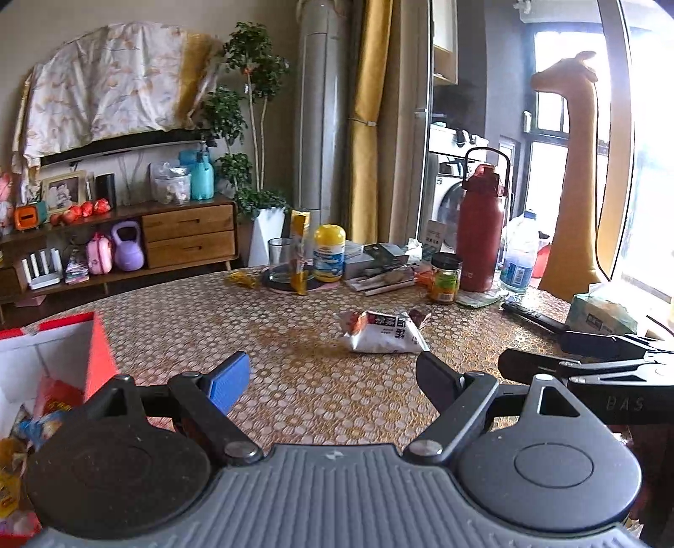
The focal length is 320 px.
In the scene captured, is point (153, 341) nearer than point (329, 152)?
Yes

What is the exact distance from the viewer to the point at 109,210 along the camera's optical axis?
140.1 cm

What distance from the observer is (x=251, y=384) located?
35.5 cm

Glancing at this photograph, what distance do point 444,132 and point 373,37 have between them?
69.1 centimetres

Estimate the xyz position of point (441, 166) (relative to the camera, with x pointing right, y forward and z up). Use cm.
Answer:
(62.9, 169.9, 67.6)

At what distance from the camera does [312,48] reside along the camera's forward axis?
1374 mm

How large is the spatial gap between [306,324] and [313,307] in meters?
0.057

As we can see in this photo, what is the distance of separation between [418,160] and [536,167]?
143.4cm

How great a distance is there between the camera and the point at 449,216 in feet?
6.038

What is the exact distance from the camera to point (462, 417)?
2.71 inches

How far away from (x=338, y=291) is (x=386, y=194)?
1205 mm

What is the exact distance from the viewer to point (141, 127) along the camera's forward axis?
1291mm

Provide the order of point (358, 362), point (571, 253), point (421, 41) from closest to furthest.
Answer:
point (358, 362)
point (571, 253)
point (421, 41)

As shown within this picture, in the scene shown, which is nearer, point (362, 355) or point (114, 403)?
point (114, 403)

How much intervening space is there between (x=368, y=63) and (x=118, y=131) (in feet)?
4.437

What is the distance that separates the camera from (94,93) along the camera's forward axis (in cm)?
107.0

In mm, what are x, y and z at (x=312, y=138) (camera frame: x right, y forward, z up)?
(-116, 1587, 772)

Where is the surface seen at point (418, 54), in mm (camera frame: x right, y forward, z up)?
(445, 1301, 1192)

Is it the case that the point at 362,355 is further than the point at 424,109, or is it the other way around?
the point at 424,109

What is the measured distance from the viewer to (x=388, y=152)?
1.579 meters

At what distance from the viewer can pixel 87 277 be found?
128.4cm

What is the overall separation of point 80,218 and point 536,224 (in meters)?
1.889

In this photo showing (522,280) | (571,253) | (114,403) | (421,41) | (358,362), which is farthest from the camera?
(421,41)
